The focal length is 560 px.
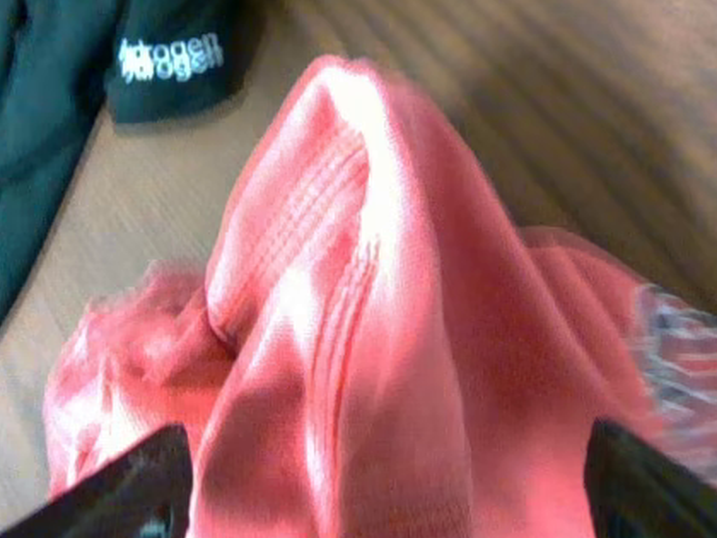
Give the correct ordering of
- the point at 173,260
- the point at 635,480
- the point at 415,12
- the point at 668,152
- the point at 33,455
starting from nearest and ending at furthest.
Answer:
the point at 635,480 < the point at 668,152 < the point at 415,12 < the point at 173,260 < the point at 33,455

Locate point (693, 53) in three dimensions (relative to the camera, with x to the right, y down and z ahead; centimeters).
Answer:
(11.3, -7.2, 17.9)

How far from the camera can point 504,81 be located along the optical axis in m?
0.203

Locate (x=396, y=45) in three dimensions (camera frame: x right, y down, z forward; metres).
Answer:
(0.016, -0.090, 0.220)

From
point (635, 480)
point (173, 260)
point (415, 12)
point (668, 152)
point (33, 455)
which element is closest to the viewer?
point (635, 480)

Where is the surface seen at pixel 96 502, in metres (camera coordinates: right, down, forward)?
(-0.031, 0.028, 0.068)

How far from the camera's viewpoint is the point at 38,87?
0.273m

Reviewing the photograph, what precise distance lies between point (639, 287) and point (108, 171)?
9.41 inches

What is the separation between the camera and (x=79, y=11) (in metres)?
0.266

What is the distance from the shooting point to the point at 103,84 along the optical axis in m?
0.267

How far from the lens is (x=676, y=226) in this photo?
0.582 feet

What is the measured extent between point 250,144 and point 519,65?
0.116 meters

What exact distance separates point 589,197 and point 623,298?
3.9cm

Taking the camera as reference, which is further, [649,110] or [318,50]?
[318,50]

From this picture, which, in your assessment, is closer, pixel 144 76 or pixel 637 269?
pixel 637 269

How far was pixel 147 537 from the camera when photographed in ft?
0.273

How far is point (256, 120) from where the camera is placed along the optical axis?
0.243 metres

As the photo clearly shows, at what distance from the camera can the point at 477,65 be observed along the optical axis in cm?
20.7

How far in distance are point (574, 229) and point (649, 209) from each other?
2.5 centimetres

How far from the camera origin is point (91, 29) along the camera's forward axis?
260mm

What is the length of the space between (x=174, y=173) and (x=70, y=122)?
58 millimetres

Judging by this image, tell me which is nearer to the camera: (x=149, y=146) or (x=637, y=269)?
(x=637, y=269)

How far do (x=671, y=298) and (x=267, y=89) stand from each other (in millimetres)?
179
